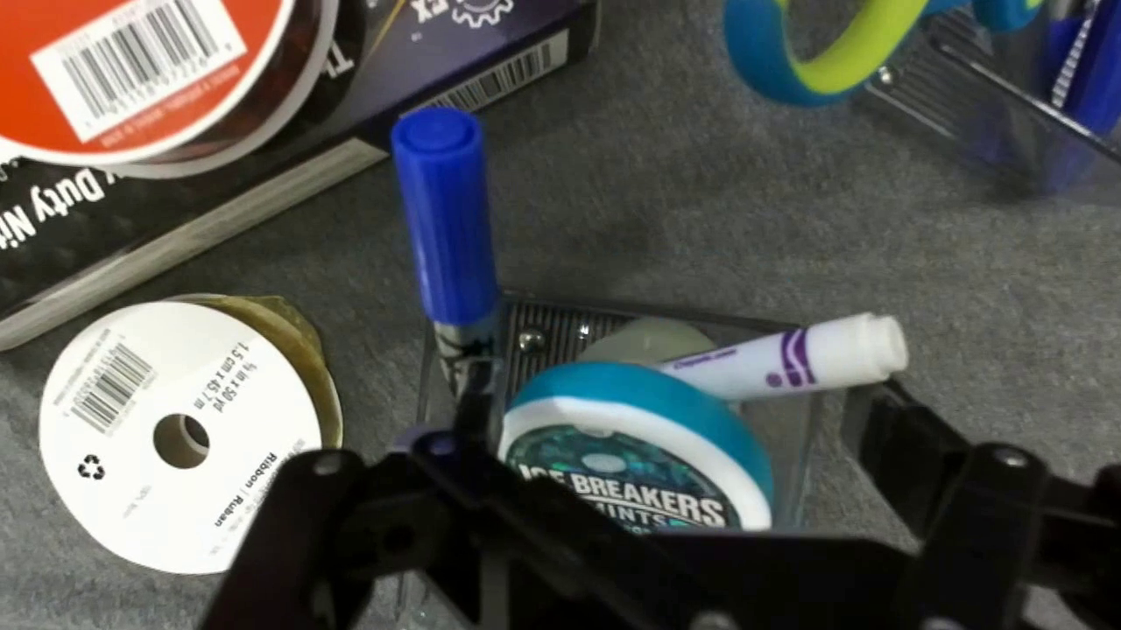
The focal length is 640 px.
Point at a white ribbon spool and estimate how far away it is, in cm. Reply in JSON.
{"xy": [131, 437], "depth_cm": 22.5}
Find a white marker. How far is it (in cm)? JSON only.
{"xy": [770, 362], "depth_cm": 14.6}
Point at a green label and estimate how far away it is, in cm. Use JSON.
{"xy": [613, 464], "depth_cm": 15.3}
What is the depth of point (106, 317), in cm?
21.5
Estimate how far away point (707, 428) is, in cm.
14.3
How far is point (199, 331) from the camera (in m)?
0.217
